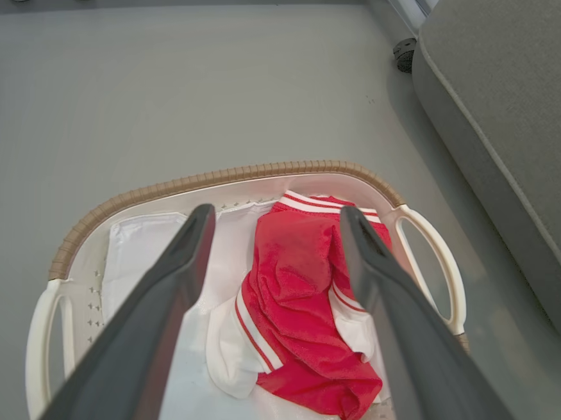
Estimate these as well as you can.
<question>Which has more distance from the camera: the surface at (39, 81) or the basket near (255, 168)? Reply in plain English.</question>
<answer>The surface at (39, 81) is more distant.</answer>
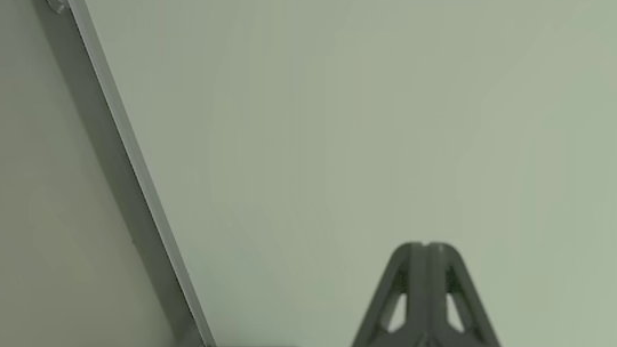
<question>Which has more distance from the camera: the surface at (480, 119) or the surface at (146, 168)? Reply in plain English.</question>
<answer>The surface at (146, 168) is more distant.</answer>
